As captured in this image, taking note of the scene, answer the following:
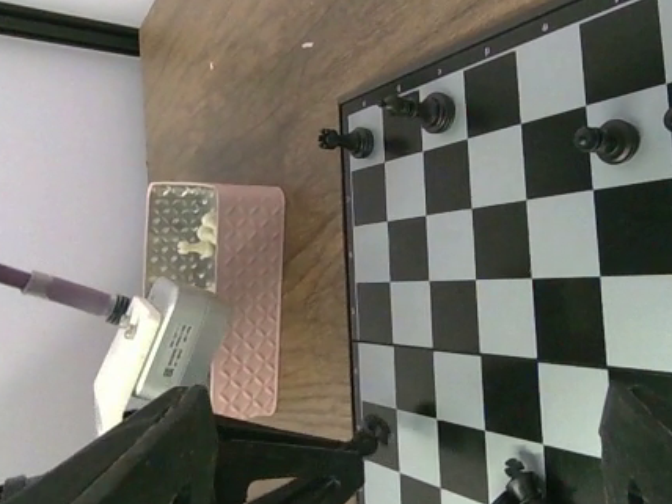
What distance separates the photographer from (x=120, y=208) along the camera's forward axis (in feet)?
2.58

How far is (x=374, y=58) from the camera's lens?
358 mm

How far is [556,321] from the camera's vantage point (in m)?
0.23

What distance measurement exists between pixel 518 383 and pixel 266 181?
0.939 feet

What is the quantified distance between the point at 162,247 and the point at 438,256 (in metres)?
0.35

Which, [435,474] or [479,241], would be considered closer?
[479,241]

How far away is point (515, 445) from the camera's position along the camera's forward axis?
25.1 centimetres

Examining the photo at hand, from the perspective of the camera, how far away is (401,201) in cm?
31.2

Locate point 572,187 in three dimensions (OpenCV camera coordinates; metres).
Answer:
(0.089, -0.024, 0.223)

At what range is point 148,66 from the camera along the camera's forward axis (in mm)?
756

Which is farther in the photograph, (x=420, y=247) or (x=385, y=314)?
(x=385, y=314)

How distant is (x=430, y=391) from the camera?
0.969 feet

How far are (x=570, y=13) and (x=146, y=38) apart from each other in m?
0.66

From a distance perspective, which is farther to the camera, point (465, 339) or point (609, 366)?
point (465, 339)

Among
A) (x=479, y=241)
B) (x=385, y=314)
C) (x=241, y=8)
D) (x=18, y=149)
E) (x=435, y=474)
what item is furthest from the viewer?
(x=18, y=149)

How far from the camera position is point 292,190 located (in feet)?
1.46

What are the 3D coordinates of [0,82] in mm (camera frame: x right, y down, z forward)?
(-399, -204, 755)

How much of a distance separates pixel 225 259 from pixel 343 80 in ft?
0.48

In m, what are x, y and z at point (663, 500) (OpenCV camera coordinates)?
(0.041, 0.031, 0.075)

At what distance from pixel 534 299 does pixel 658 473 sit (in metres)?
0.17

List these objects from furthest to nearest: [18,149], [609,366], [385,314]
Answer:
[18,149] → [385,314] → [609,366]

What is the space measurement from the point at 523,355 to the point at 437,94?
4.81 inches

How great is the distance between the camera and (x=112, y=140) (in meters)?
0.80
